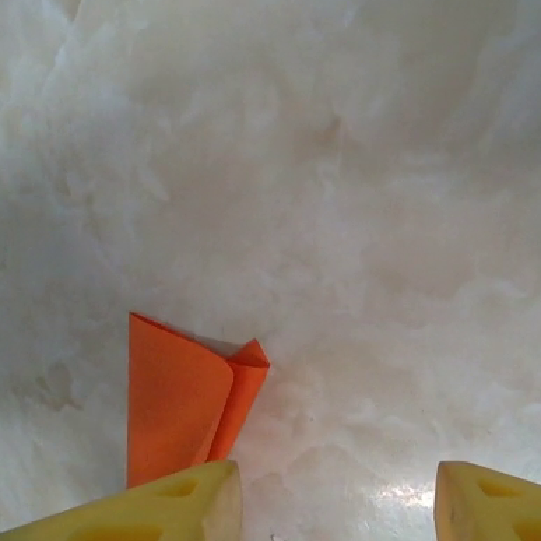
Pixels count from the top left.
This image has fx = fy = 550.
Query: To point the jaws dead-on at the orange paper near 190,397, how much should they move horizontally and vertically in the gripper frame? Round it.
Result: 6 centimeters to the left, 7 centimeters down
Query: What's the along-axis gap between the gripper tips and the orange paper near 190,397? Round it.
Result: 11 centimeters
